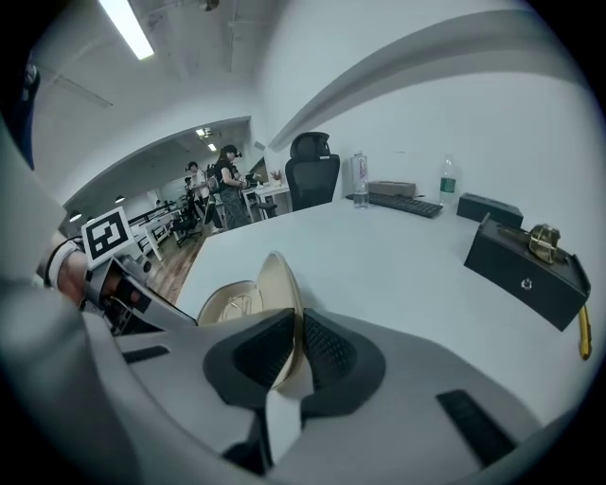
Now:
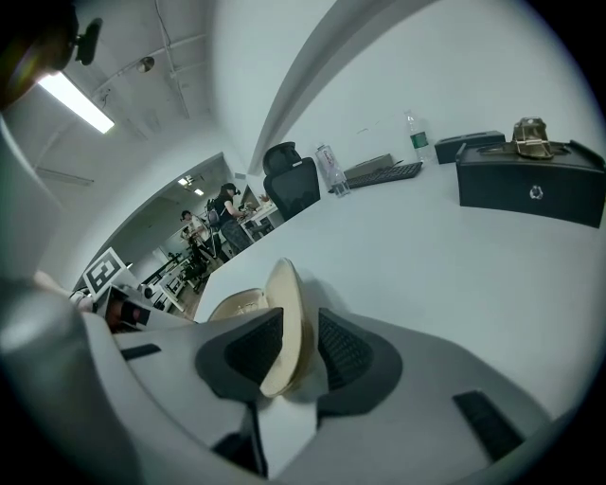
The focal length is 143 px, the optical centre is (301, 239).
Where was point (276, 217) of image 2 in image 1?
[284, 200]
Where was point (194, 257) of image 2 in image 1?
[187, 210]
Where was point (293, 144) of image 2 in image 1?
[326, 137]
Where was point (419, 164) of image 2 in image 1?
[439, 207]
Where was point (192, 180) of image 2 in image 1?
[210, 133]
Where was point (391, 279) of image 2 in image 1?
[394, 308]
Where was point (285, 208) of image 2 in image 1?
[297, 196]
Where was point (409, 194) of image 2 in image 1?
[423, 234]
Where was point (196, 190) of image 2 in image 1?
[210, 145]
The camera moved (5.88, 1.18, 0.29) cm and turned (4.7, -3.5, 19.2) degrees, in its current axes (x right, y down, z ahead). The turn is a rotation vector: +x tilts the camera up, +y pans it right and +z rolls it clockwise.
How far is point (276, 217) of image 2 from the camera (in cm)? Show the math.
Match in image 1: (284, 200)
Lens distortion: small
Without the rotation = (284, 200) rotated by (-4.7, 3.5, -19.2) degrees = (283, 218)
Parallax in x = 283 - 276 = 7 px, too small to triangulate
Estimated depth ~ 273.4 cm
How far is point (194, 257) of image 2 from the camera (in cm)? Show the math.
Match in image 1: (187, 210)
Lens distortion: too large to triangulate
Estimated depth ~ 356.4 cm
